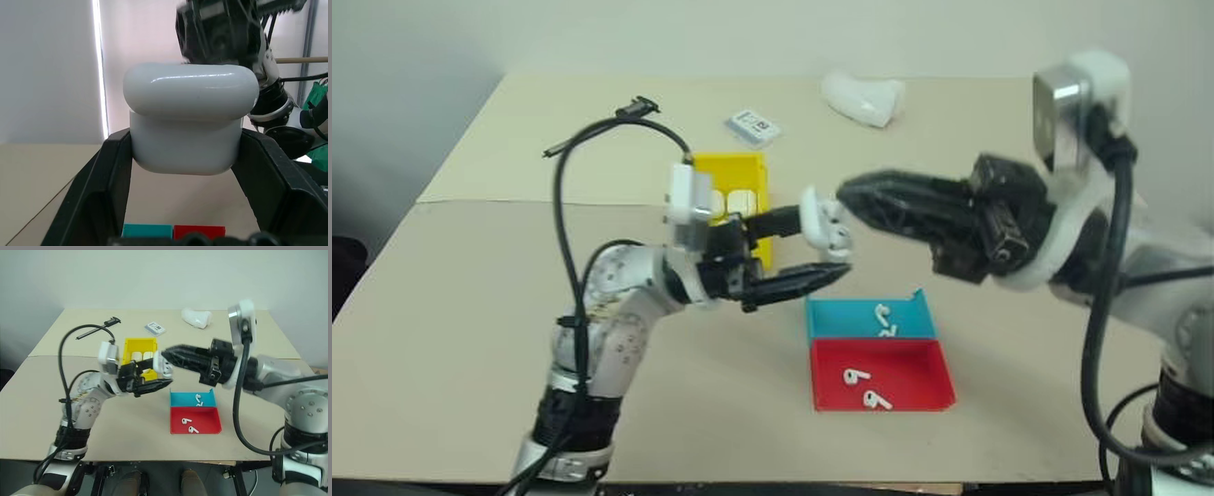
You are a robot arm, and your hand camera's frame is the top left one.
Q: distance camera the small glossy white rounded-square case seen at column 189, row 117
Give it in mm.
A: 77
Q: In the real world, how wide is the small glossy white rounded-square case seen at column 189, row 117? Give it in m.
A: 0.05
